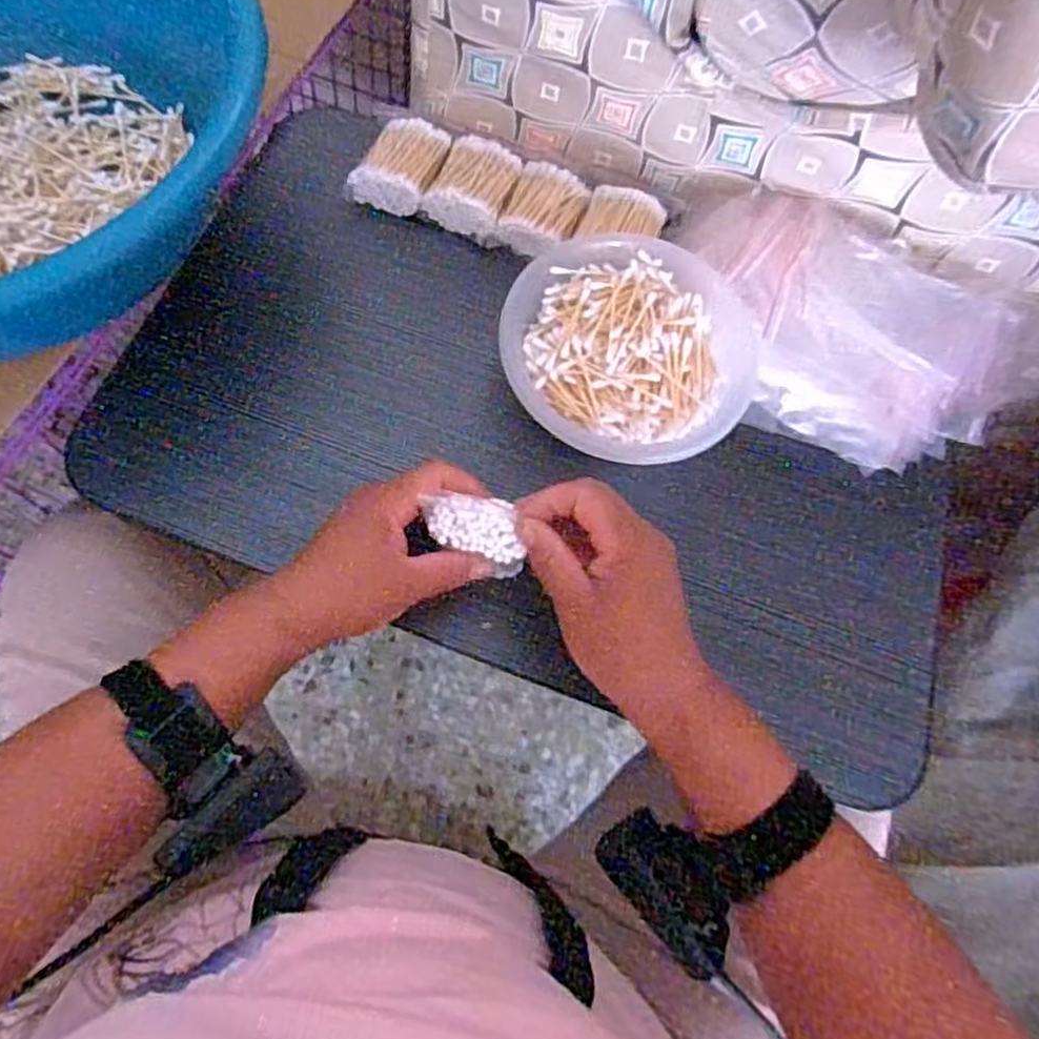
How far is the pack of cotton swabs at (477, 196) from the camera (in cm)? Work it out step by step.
Edges: (492, 140), (454, 233)
Physical span ~ 7.9 cm
Apparent span = sqrt((492 - 454)**2 + (233 - 140)**2) = 100 px
Focal length ~ 730 px
Depth = focal length * physical span / apparent span = 730 * 7.9 / 100 = 57.7 cm
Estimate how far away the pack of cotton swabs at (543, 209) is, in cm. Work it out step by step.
Edges: (565, 169), (523, 256)
Physical span ~ 7.6 cm
Apparent span = sqrt((565 - 523)**2 + (256 - 169)**2) = 97 px
Depth = focal length * physical span / apparent span = 730 * 7.6 / 97 = 57.2 cm
